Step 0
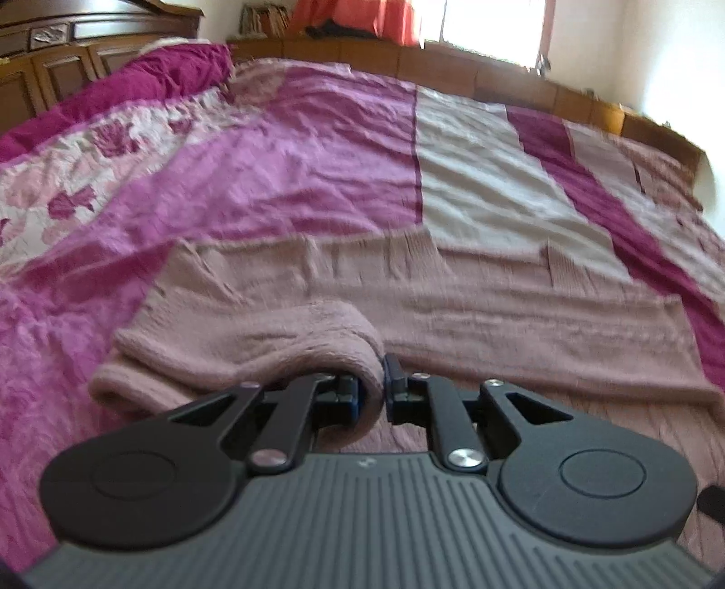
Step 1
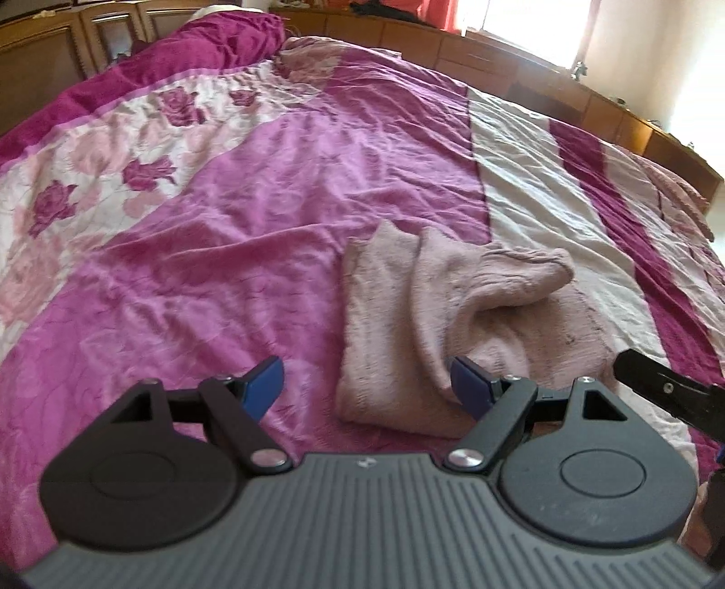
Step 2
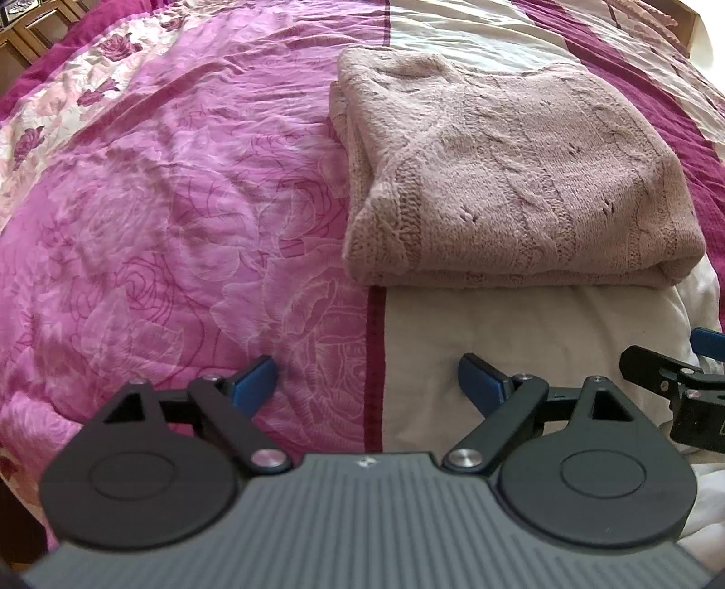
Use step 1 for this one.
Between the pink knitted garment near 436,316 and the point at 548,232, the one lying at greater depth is the point at 548,232.
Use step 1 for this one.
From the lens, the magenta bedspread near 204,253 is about 12.2 in away.
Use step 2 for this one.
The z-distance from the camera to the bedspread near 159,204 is 8.1 in.
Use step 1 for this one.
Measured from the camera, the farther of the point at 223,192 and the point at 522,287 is the point at 223,192.
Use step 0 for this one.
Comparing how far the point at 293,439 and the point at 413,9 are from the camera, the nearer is the point at 293,439.
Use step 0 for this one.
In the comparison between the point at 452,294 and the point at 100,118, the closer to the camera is the point at 452,294.
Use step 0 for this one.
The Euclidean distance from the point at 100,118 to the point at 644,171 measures 57.9 in.
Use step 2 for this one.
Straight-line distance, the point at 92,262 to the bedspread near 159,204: 2.7 in.
